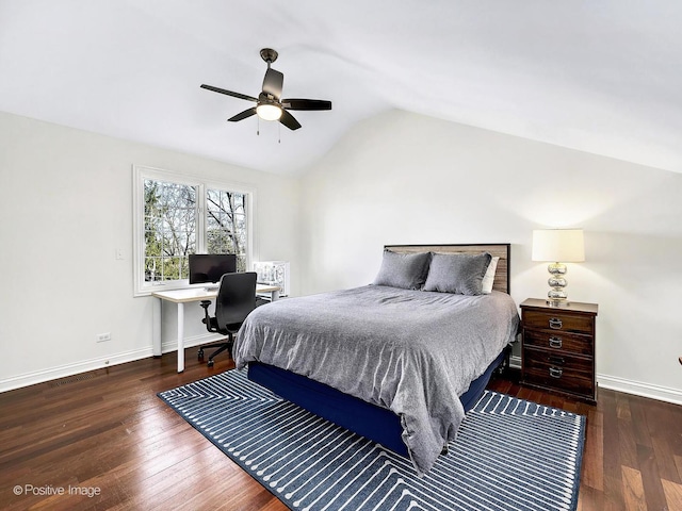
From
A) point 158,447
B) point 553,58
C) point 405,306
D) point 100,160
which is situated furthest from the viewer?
point 100,160

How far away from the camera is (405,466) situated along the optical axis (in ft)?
5.97

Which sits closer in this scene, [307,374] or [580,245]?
[307,374]

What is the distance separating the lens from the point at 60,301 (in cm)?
311

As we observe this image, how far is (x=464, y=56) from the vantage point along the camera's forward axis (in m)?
1.80

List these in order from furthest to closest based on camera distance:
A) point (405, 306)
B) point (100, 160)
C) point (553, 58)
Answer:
point (100, 160) > point (405, 306) > point (553, 58)

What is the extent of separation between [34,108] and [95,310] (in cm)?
191

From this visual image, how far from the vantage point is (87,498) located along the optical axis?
1.60 metres

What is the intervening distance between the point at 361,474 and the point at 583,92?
2328 mm

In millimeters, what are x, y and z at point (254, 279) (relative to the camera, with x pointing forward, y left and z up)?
(3539, 938, -259)

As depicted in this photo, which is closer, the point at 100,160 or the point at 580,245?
the point at 580,245

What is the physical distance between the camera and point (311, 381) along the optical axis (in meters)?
2.12

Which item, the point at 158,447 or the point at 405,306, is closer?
the point at 158,447

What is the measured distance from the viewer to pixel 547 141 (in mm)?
3035

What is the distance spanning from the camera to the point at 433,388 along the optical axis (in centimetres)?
166

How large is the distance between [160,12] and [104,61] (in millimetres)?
713

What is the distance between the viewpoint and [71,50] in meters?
2.47

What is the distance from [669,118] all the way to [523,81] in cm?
73

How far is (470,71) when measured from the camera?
6.53 ft

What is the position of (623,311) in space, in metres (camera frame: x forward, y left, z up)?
(2.82, -2.44, -0.48)

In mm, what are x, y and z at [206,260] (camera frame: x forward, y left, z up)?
(3857, 1587, -56)

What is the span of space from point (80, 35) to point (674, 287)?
4.91 meters

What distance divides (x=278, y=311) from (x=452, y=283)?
1.71 m
